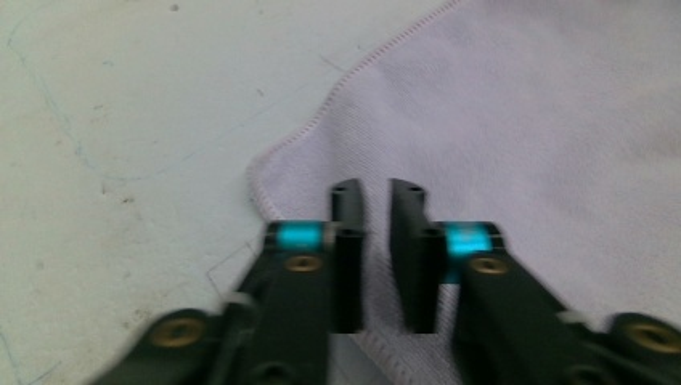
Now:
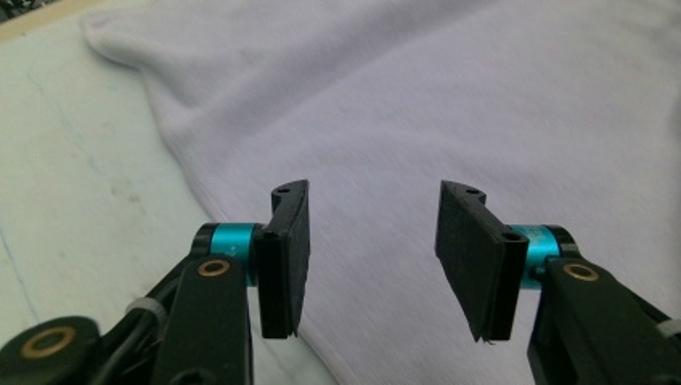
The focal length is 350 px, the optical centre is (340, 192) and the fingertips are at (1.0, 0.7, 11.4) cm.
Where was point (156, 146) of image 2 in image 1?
[157, 137]
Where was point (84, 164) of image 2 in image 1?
[70, 154]
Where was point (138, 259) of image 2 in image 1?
[131, 275]
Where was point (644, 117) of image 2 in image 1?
out of view
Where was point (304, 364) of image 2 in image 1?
out of view
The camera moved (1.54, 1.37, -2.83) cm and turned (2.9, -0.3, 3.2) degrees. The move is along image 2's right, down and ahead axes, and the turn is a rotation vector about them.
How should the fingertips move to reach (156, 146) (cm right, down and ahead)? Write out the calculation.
Match in image 1: (157, 137)
Lens distortion: small
Without the rotation = (157, 137) rotated by (-2.9, 0.3, -3.2) degrees = (158, 165)
Parallax in y = 165 - 146 = 19 px
Pixels from centre = 165 - 192 = -27 px
Depth = (focal length * move down - pixels from centre * move ahead) / parallax = (350 * 1.37 - (-27) * (-2.83)) / 19 = (479.5 - 76.41) / 19 = 403.09 / 19 = 21.2 cm
Right of the camera = (x - centre x) * depth / focal length = (156 - 340) * 21.2 / 350 = -11.1 cm
Down from the camera = (y - centre y) * depth / focal length = (146 - 192) * 21.2 / 350 = -2.8 cm
From the fingertips = (right, down, depth) - fingertips = (-11.1, -2.8, 21.2) - (1.0, 0.7, 11.4) = (-12.1, -3.5, 9.8) cm
Is that point where the fingertips would close? no
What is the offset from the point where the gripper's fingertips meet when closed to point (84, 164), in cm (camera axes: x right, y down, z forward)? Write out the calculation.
Match in image 1: (70, 154)
Lens distortion: small
Without the rotation = (70, 154) rotated by (-2.9, 0.3, -3.2) degrees = (73, 187)
Parallax in y = 187 - 164 = 23 px
Pixels from centre = 187 - 192 = -5 px
Depth = (focal length * move down - pixels from centre * move ahead) / parallax = (350 * 1.37 - (-5) * (-2.83)) / 23 = (479.5 - 14.15) / 23 = 465.35 / 23 = 20.2 cm
Right of the camera: about -15.0 cm
Down from the camera: about -1.7 cm
From the fingertips = (right, down, depth) - fingertips = (-15.0, -1.7, 20.2) - (1.0, 0.7, 11.4) = (-16.0, -2.4, 8.8) cm
Is that point where the fingertips would close? no
